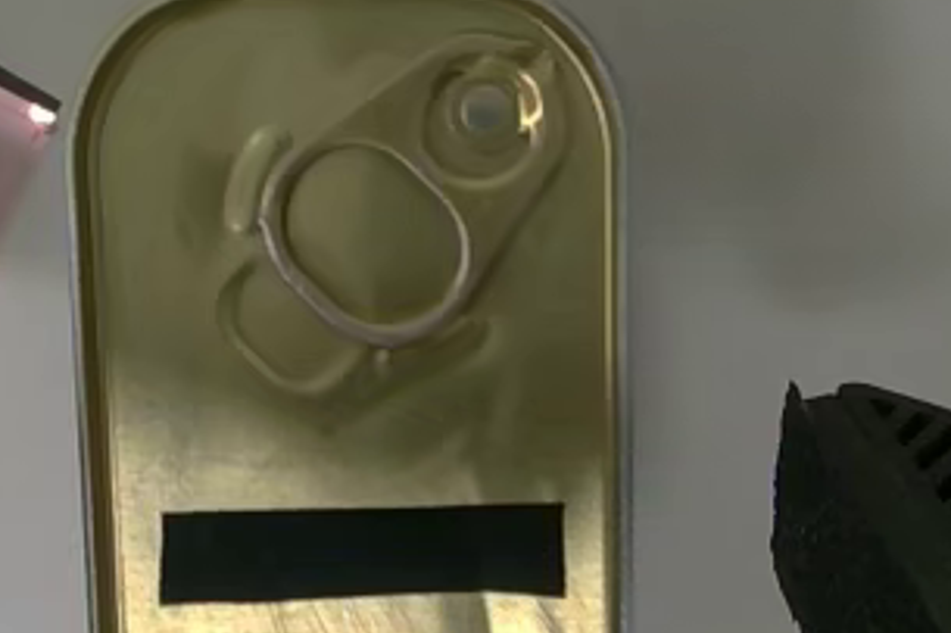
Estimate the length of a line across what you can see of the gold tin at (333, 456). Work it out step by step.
Actual size ≈ 5.6 cm
Edges: (86, 460), (622, 453)
Apparent size = √((622 − 86)² + (460 − 453)²) = 536 px
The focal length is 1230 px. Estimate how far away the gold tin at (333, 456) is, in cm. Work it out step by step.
Distance = focal length × actual size ÷ apparent size = 1230 × 5.6 ÷ 536 = 12.9 cm
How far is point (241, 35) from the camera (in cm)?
12.2
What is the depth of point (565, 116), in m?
0.122
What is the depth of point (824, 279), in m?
0.171
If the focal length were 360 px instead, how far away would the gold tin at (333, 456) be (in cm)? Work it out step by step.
Distance = focal length × actual size ÷ apparent size = 360 × 5.6 ÷ 536 = 3.8 cm
